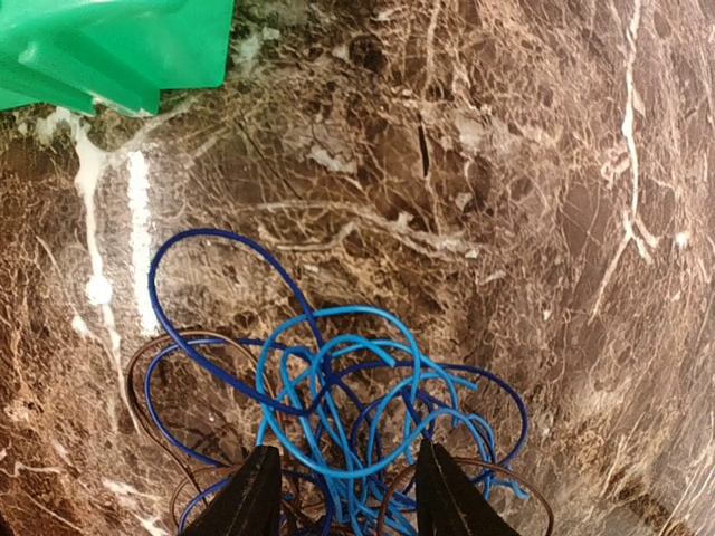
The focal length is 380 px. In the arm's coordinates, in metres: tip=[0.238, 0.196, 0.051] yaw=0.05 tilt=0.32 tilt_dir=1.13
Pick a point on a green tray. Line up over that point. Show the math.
Green tray: pixel (73, 55)
Going straight down, the gripper lands at: (333, 401)
Error right in the image ≈ -0.052 m
Error up in the image ≈ 0.096 m
Image right, in the arm's axes = (cos(yaw), sin(yaw)) = (cos(0.05), sin(0.05)) = (0.999, 0.050)
Image up, in the arm's axes = (-sin(yaw), cos(yaw)) = (-0.050, 0.999)
Move = error right × image right + error up × image up = -0.052 × (0.999, 0.050) + 0.096 × (-0.050, 0.999) = (-0.057, 0.093) m
Target = tip + move = (0.238, 0.196) + (-0.057, 0.093) = (0.181, 0.289) m
Length of the move = √((-0.057)² + 0.093²) = 0.109 m
Lined up before moving (within 0.02 m)? 0.109 ≥ 0.02, so no
